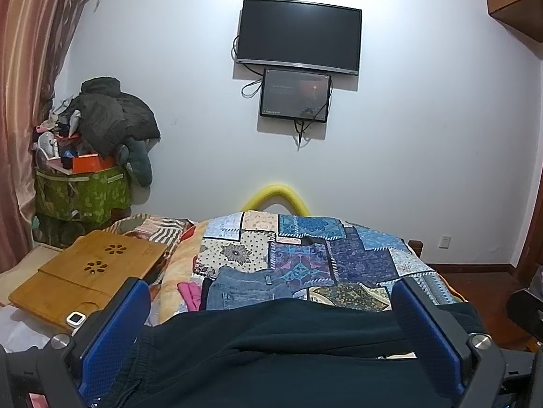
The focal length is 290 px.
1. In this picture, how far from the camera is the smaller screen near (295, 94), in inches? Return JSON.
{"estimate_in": 62.6}
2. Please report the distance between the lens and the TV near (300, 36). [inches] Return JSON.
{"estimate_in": 59.0}
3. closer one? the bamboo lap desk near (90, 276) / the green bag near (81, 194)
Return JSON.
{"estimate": "bamboo lap desk"}
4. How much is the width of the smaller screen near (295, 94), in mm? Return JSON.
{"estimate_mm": 400}
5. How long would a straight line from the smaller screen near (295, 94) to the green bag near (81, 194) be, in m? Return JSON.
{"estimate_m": 1.356}
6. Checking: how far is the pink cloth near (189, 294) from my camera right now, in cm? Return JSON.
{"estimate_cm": 67.7}
